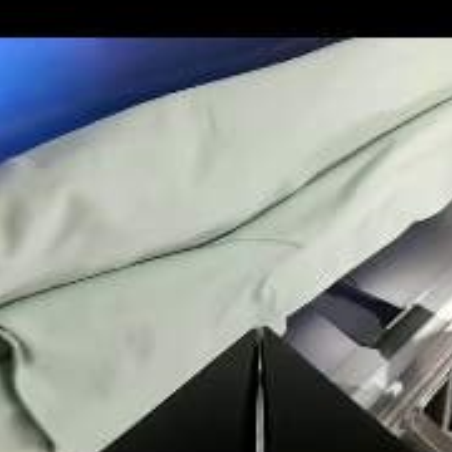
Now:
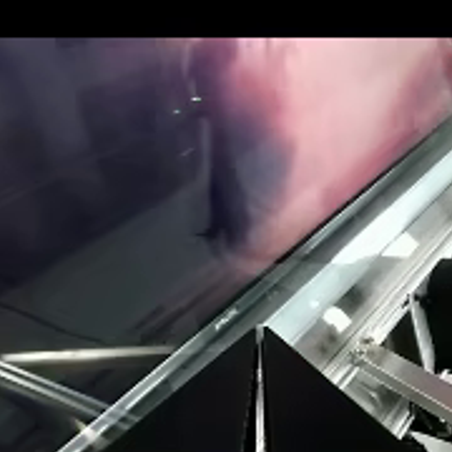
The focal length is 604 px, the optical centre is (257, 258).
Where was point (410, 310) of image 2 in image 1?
[449, 381]
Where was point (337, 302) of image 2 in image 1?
[402, 375]
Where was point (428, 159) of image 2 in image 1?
out of view
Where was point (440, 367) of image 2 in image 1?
out of view
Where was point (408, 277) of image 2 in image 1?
out of view
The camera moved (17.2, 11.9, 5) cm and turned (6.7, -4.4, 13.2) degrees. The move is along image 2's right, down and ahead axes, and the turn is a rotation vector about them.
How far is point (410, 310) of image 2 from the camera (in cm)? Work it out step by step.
In image 1: (449, 381)
Lens distortion: small
With the camera's turn undone = (449, 381) rotated by (-6.7, 4.4, -13.2) degrees = (540, 405)
Disparity in x = 540 − 410 = 130 px
Pixels from centre = 540 − 257 = 283 px
Depth = (focal length × move right − pixels from centre × move ahead) ÷ disparity = (604 × 17.2 − 283 × 5) ÷ 130 = (10388.8 − 1415) ÷ 130 = 8973.8 ÷ 130 = 69.0 cm
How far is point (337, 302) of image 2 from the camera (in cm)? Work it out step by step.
In image 1: (402, 375)
Lens distortion: small
With the camera's turn undone = (402, 375) rotated by (-6.7, 4.4, -13.2) degrees = (489, 409)
Disparity in x = 489 − 337 = 152 px
Pixels from centre = 489 − 257 = 232 px
Depth = (focal length × move right − pixels from centre × move ahead) ÷ disparity = (604 × 17.2 − 232 × 5) ÷ 152 = (10388.8 − 1160) ÷ 152 = 9228.8 ÷ 152 = 60.7 cm
